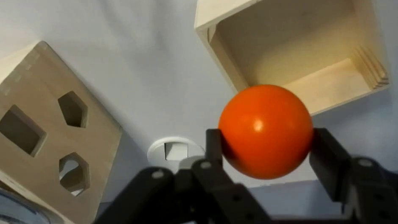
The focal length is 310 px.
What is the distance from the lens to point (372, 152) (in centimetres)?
41.3

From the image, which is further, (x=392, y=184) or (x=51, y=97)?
(x=51, y=97)

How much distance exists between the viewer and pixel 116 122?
0.390 meters

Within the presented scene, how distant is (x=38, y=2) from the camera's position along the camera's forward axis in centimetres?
29.8

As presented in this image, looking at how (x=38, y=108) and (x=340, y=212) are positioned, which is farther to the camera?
(x=340, y=212)

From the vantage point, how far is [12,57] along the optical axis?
0.321 metres

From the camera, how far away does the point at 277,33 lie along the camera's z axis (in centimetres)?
30.5

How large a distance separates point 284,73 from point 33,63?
0.251 meters

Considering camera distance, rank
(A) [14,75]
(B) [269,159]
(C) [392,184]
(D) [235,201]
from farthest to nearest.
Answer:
(A) [14,75]
(B) [269,159]
(C) [392,184]
(D) [235,201]

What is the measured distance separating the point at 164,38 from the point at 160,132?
0.132 m

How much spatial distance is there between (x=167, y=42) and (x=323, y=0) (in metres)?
0.154

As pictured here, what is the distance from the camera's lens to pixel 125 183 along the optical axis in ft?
1.554

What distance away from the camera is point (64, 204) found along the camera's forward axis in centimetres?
27.8

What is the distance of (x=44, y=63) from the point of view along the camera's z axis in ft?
1.022

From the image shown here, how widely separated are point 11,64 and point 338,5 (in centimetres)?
30.8

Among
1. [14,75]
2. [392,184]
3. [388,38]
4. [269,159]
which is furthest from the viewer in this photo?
[388,38]

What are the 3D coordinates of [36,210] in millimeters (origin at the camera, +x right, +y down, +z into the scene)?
(-133, 81, 262)

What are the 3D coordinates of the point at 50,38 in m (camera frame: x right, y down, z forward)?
(-0.149, -0.075, 0.320)

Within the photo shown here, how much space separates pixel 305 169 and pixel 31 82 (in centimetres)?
35.6

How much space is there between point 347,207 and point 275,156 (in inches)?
1.71

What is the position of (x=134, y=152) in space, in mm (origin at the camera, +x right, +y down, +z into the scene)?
(-86, 54, 425)

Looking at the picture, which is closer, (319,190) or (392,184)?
(392,184)

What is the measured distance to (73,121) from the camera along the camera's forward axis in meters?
0.339
